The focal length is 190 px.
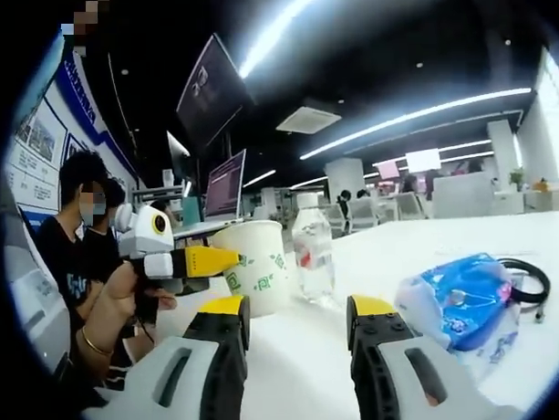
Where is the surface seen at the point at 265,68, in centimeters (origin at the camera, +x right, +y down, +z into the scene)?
(-23.2, -195.6, 214.1)

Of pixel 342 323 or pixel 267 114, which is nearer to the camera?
pixel 342 323

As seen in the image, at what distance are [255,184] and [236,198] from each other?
5.015m

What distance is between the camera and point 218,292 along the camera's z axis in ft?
1.253

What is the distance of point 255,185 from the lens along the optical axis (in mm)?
5592

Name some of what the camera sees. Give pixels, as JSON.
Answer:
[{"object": "blue plastic packet", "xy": [460, 299]}]

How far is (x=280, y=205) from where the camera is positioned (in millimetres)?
5437

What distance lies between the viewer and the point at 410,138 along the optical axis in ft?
12.932

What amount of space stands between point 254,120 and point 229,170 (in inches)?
129.24

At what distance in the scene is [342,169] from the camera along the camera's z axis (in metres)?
4.958

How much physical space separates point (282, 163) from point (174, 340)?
5592 millimetres

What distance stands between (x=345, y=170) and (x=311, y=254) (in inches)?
200.78

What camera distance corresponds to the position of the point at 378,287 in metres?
0.289

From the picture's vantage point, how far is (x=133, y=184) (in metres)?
3.645

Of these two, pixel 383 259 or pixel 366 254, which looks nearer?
pixel 383 259

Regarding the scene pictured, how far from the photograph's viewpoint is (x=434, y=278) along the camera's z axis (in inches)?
5.13

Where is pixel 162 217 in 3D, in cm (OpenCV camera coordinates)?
(-15.5, 1.0, 22.2)
